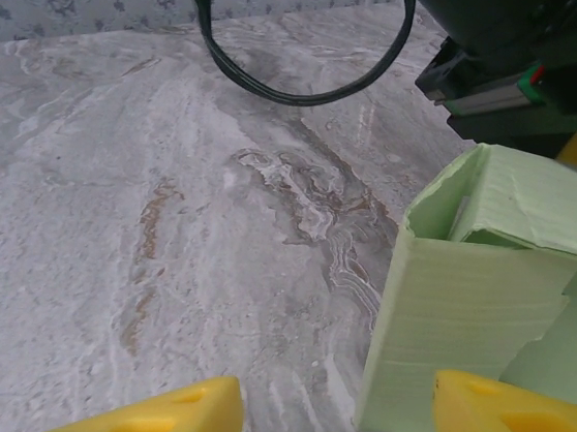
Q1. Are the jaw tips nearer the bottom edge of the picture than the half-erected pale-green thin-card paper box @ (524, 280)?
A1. yes

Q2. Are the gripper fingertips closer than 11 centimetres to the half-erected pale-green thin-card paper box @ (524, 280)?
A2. yes

